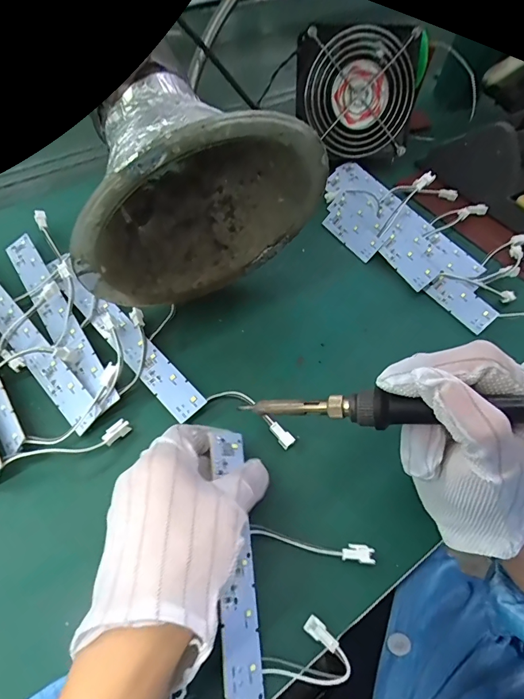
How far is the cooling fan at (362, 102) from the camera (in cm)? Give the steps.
Opposite edges: (361, 24), (361, 160)
Actual size ≈ 14.6 cm
Apparent size = 160 - 24 = 136 px
Focal length ≈ 410 px
Distance from the camera = focal length × actual size / apparent size = 410 × 14.6 / 136 = 44.0 cm
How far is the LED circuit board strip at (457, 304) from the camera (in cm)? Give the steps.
Opposite edges: (437, 278), (491, 324)
Actual size ≈ 6.2 cm
Apparent size = √((491 - 437)² + (324 - 278)²) = 71 px
Distance from the camera = focal length × actual size / apparent size = 410 × 6.2 / 71 = 35.8 cm
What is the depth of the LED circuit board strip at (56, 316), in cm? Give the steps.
Opposite edges: (19, 237), (105, 411)
Actual size ≈ 15.5 cm
Apparent size = √((105 - 19)² + (411 - 237)²) = 194 px
Distance from the camera = focal length × actual size / apparent size = 410 × 15.5 / 194 = 32.8 cm
